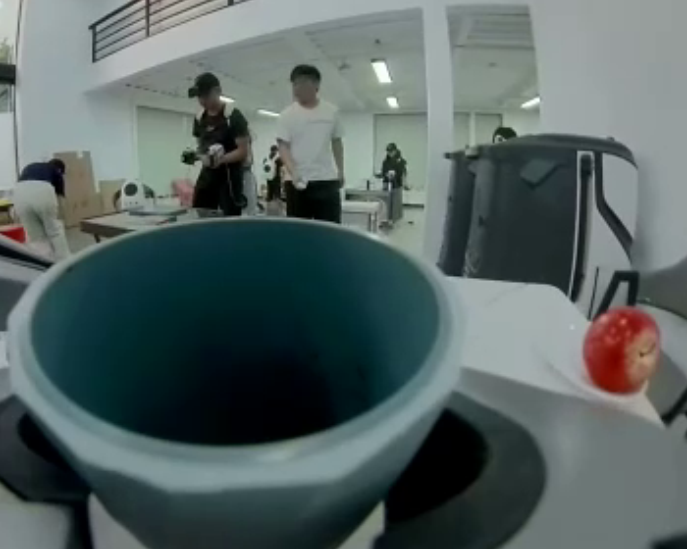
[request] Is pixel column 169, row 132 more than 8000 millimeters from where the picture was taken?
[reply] No.
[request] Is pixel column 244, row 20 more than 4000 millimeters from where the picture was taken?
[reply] No.
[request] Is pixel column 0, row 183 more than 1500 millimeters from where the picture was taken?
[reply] Yes.
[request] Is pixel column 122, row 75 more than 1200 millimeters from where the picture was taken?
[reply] Yes.
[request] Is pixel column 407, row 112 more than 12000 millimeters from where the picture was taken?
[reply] No.
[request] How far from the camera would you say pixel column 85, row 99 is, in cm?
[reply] 317.6 centimeters.
